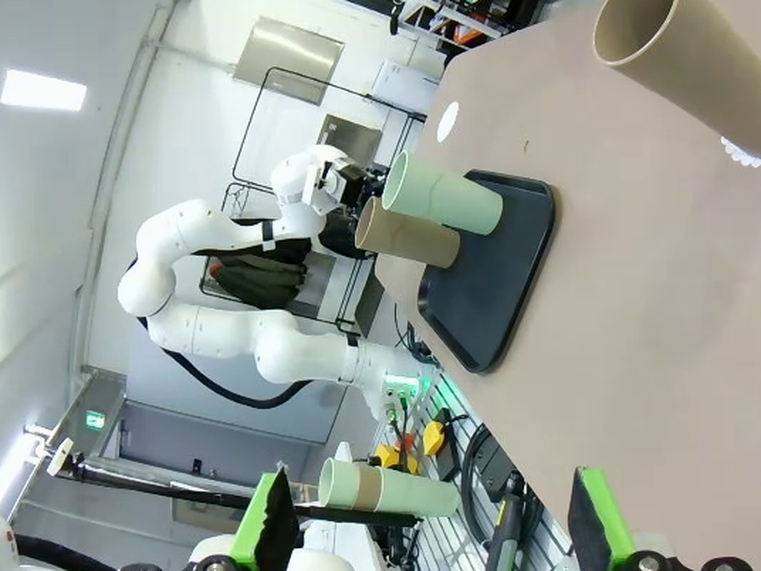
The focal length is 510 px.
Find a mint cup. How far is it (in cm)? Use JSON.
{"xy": [420, 189], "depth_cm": 66.5}
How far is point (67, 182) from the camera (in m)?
3.043
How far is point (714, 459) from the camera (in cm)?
32.4
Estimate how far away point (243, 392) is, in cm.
438.0
